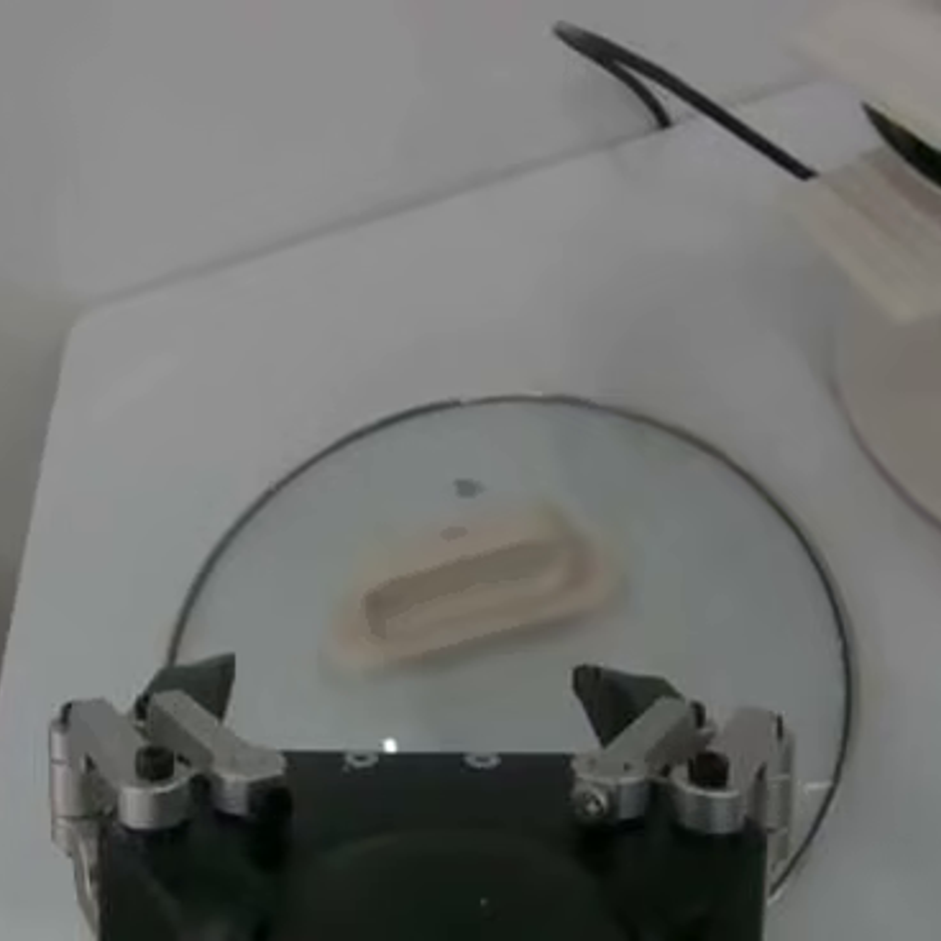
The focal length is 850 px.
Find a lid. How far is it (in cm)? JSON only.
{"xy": [627, 538], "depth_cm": 35.8}
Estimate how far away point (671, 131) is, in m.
0.57
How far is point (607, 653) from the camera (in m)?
0.33
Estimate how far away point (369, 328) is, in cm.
50.9
